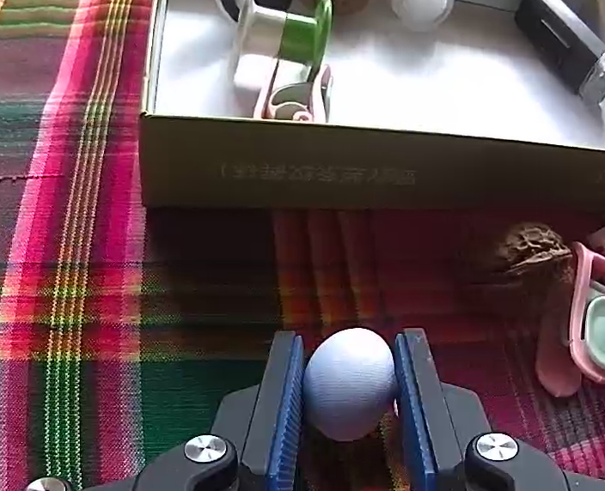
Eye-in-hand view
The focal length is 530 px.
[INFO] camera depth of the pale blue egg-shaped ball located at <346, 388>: 0.110 metres
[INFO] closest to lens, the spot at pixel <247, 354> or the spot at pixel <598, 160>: the spot at pixel <247, 354>
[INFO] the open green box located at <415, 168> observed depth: 0.147 metres
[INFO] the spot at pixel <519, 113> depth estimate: 0.212 metres
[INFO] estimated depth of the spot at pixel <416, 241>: 0.161 metres
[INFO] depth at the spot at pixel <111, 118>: 0.165 metres
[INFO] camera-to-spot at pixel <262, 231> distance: 0.152 metres
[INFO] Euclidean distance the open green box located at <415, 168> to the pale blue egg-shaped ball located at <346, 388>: 0.068 metres
